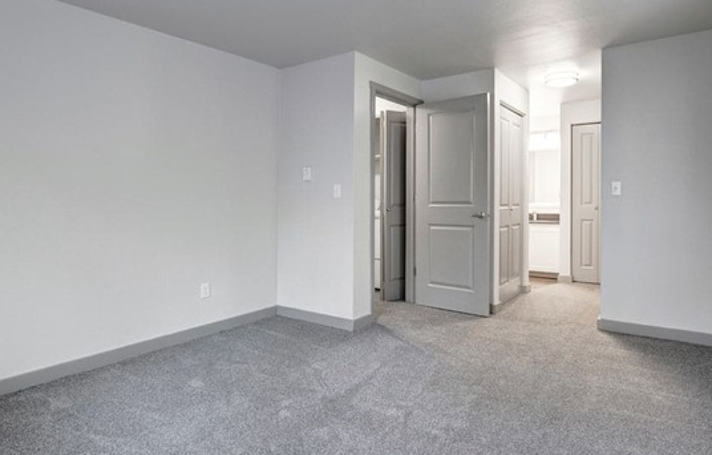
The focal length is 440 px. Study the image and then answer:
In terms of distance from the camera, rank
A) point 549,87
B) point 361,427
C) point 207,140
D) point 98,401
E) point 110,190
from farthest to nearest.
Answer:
point 549,87 > point 207,140 > point 110,190 > point 98,401 > point 361,427

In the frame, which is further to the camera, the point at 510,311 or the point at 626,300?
the point at 510,311

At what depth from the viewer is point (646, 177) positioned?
10.7 feet

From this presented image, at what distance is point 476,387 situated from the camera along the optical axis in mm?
2507

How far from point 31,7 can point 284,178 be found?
2.11m

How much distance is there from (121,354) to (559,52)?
13.2 ft

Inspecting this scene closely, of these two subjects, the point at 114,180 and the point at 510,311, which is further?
the point at 510,311

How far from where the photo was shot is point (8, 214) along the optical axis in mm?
2606

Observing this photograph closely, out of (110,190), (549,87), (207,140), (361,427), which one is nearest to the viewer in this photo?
(361,427)

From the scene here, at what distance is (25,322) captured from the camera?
8.81 feet

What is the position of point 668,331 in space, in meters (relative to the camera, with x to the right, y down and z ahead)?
(2.36, 0.79, 3.24)

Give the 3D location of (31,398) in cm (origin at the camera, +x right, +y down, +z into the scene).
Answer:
(-175, 92, 254)

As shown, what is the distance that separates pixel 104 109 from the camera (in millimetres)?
3000

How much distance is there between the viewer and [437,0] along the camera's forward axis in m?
2.66

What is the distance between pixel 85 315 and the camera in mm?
2942

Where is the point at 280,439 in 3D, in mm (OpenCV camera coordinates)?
(-329, 942, 2030)

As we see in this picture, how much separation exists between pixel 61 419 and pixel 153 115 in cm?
200

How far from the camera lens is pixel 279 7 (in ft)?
9.28

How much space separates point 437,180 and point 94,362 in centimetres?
314

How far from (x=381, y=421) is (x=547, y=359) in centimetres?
138

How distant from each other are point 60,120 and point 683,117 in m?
4.22

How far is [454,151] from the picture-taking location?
423cm
